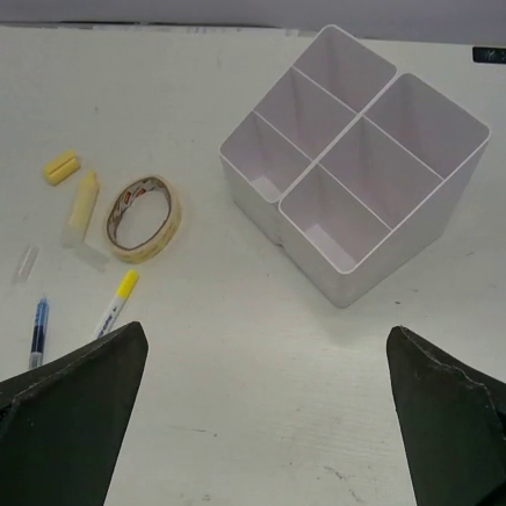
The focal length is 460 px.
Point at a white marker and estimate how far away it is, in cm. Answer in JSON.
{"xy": [130, 279], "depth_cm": 45.2}
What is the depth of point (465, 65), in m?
0.578
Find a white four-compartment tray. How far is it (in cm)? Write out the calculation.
Location: (352, 161)
Endpoints: (269, 92), (437, 238)
Apparent span = sqrt((437 - 269)**2 + (238 - 92)**2) = 223 px
Physical span ~ 21.5 cm
Depth = focal length * physical span / apparent span = 460 * 21.5 / 223 = 44.3 cm
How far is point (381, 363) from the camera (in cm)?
39.9
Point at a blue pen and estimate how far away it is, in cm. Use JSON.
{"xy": [43, 308], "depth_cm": 44.6}
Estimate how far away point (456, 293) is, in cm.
42.6
